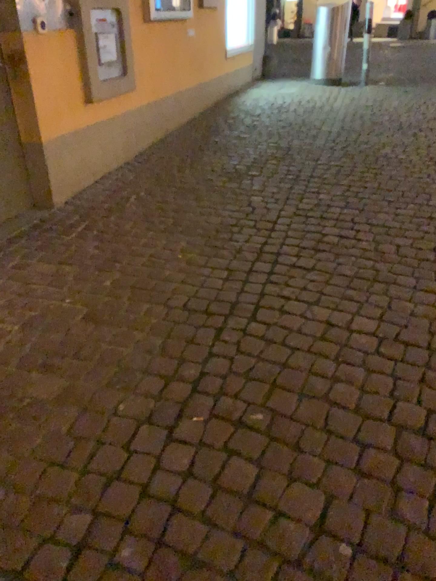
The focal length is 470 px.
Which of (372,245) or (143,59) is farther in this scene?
(143,59)

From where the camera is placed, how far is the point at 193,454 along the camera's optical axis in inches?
58.1

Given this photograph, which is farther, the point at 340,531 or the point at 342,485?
the point at 342,485

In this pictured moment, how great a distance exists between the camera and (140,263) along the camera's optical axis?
2518 mm

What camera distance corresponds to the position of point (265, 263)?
2512 millimetres

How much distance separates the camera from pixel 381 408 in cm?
158

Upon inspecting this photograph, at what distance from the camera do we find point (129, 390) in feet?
5.63

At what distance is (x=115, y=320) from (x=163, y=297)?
0.27 meters

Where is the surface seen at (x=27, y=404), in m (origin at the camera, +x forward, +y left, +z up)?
(1.66, 0.66, -0.42)

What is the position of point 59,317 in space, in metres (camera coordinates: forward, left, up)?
(2.09, 0.70, -0.15)

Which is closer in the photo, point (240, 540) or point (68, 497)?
point (240, 540)

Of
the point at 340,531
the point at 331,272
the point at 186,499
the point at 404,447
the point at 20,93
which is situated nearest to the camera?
the point at 340,531

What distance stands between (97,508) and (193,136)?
4021 mm

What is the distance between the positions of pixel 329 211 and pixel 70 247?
163cm

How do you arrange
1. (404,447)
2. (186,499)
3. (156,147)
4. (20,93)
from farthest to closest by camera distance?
(156,147)
(20,93)
(404,447)
(186,499)

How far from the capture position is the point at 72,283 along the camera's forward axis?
2.33 metres

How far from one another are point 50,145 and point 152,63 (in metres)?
1.78

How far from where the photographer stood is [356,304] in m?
2.14

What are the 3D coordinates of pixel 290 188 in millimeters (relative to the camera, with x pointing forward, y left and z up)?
(3477, -539, 702)

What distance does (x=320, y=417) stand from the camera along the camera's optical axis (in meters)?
1.57

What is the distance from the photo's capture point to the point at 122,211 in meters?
3.12

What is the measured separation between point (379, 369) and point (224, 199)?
1880 mm

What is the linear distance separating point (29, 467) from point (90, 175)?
2604mm
